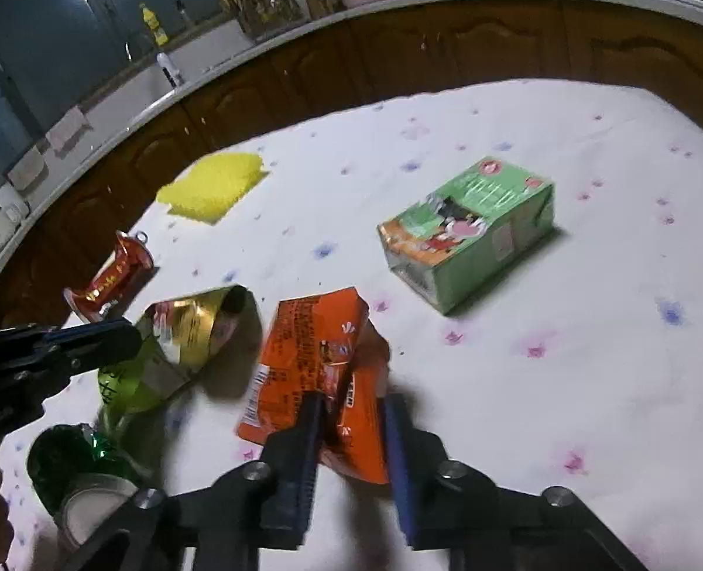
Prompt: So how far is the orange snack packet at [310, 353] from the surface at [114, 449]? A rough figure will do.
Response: 5 inches.

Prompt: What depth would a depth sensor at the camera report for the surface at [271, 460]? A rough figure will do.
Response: 3 inches.

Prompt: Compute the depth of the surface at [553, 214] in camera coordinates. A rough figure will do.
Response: 7 inches.

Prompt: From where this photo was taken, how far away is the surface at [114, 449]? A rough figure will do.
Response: 6 inches.

